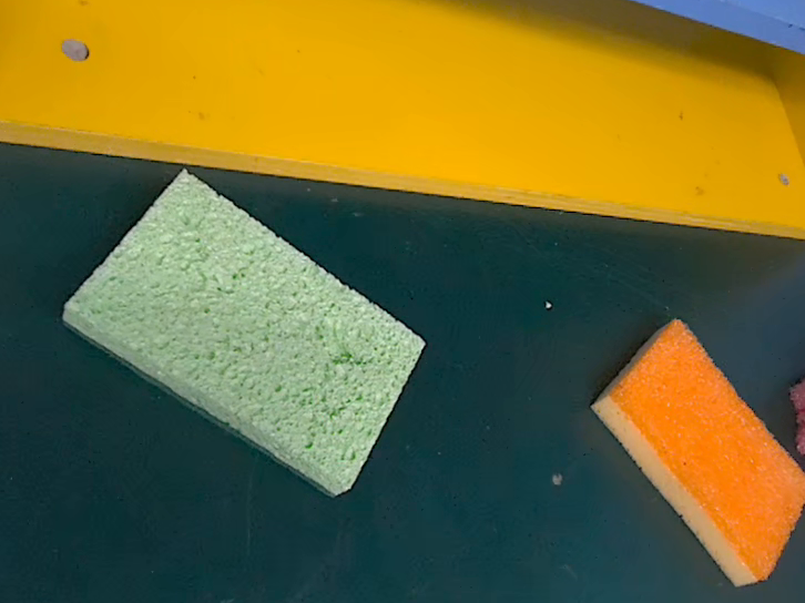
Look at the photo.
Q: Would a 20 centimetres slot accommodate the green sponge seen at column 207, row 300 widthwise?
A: yes
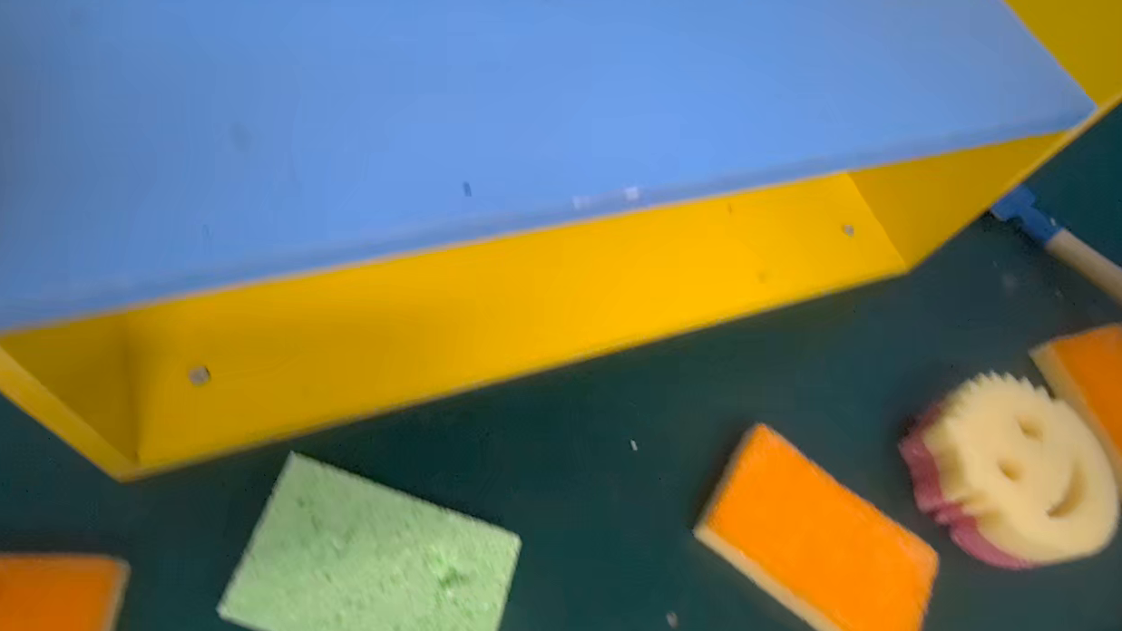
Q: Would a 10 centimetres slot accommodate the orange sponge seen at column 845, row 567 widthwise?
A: yes
